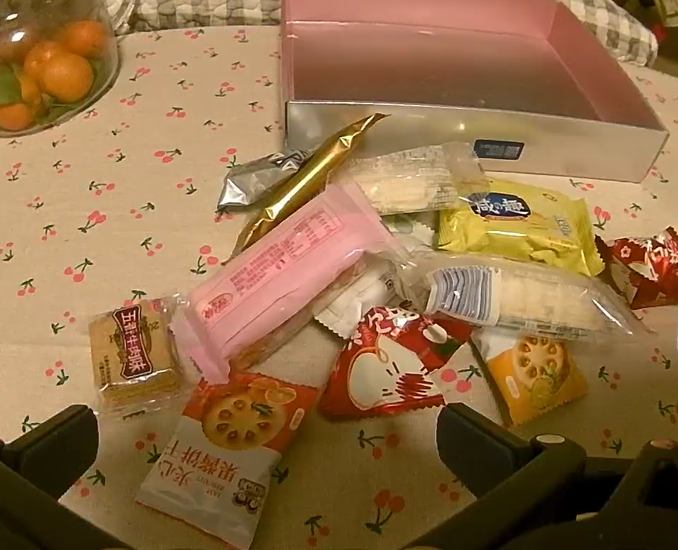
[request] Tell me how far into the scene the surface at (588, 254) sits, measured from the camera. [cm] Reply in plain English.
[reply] The surface at (588, 254) lies at roughly 24.8 centimetres from the camera.
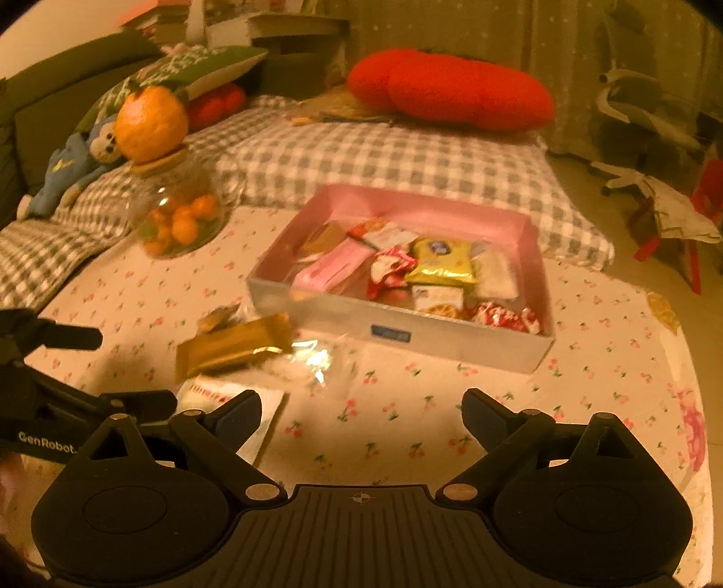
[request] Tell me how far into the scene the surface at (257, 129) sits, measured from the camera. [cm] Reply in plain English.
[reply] The surface at (257, 129) lies at roughly 63.9 centimetres from the camera.
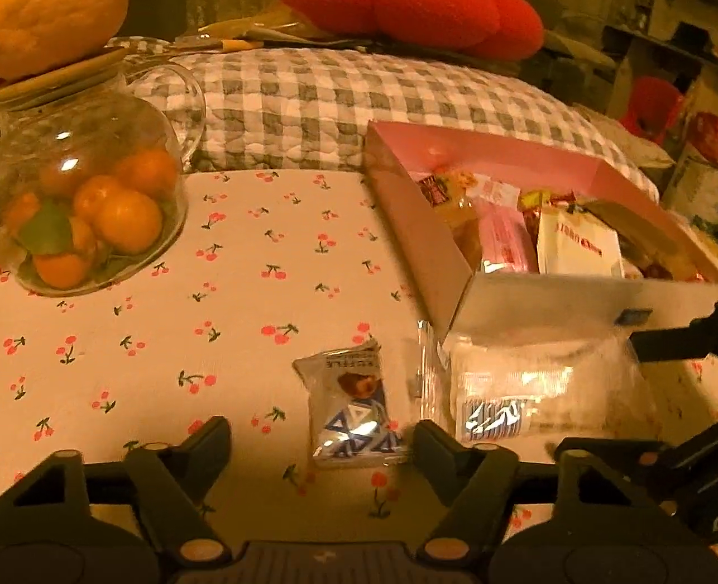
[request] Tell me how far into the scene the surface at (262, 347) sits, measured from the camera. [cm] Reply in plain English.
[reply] The surface at (262, 347) lies at roughly 18.7 centimetres from the camera.
